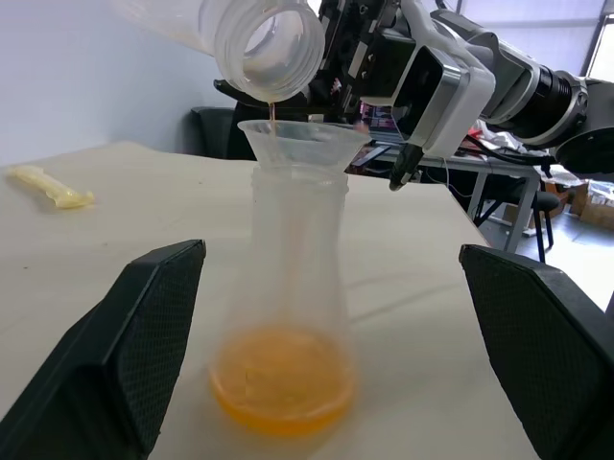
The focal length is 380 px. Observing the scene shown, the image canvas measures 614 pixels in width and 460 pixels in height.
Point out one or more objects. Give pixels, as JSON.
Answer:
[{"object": "orange liquid", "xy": [283, 390]}, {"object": "clear funnel", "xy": [302, 144]}]

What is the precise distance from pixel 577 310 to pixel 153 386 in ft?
0.248

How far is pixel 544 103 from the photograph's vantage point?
0.918 ft

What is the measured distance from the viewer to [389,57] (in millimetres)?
184

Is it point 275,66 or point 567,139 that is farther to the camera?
point 567,139

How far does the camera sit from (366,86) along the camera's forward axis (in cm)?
19.4

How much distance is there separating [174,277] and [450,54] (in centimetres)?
16.1

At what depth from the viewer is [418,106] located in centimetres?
18.6

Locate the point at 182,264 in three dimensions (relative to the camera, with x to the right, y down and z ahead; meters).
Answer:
(-0.027, 0.007, 0.083)

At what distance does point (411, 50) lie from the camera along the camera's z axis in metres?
0.183

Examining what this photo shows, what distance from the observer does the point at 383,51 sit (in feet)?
0.598

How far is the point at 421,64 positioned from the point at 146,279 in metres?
0.166

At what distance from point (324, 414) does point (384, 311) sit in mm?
121

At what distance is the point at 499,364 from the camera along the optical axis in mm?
82

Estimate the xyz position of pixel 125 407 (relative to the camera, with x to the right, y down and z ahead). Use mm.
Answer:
(-29, 28, 60)

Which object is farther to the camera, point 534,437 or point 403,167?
point 403,167

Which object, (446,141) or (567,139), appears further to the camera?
(567,139)

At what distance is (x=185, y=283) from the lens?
85mm
